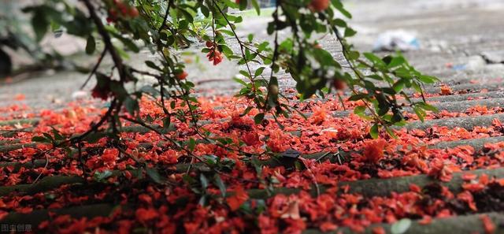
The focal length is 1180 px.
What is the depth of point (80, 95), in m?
3.260
